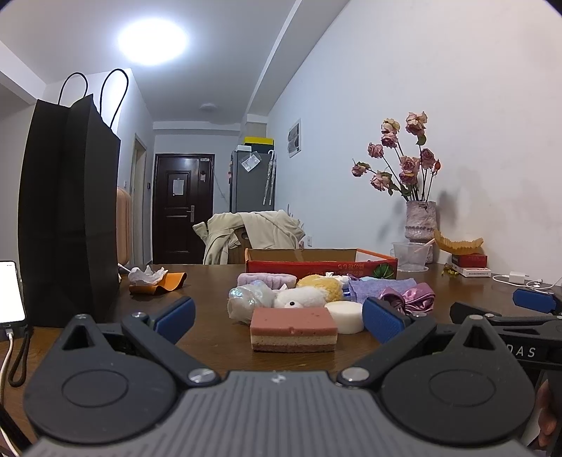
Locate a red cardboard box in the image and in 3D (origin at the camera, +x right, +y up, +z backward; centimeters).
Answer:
[321, 264], at (8.4, -5.8, -51.2)

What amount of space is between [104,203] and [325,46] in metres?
2.237

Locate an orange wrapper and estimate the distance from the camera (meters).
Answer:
(170, 283), 0.531 meters

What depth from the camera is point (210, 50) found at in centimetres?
227.3

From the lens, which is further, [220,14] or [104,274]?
[220,14]

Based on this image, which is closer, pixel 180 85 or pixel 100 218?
pixel 100 218

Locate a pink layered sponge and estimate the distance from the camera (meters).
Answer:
(294, 333), 0.277 meters

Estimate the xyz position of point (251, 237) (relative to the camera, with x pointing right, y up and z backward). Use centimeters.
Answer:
(-14.9, -1.4, -140.2)

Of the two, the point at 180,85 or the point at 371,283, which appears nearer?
the point at 371,283

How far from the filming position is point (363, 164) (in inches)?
41.93

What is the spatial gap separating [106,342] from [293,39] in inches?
104.05

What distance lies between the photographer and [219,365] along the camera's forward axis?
244 millimetres

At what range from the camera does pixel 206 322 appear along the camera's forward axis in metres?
0.358

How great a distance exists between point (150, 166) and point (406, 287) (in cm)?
479.8

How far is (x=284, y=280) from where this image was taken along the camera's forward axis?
0.443 m

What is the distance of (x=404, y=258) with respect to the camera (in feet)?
2.541

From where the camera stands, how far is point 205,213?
4791mm

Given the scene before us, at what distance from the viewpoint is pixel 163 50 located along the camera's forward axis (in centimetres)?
212.2

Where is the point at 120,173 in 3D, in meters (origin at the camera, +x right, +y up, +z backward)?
(-1.921, 0.739, -2.702)

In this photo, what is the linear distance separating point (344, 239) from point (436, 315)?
1.343m

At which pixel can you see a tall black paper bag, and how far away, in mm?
(70,210), 264 mm

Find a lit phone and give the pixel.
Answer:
(11, 291)

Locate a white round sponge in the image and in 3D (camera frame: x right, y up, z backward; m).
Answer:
[344, 316], at (0.087, -0.109, -0.330)
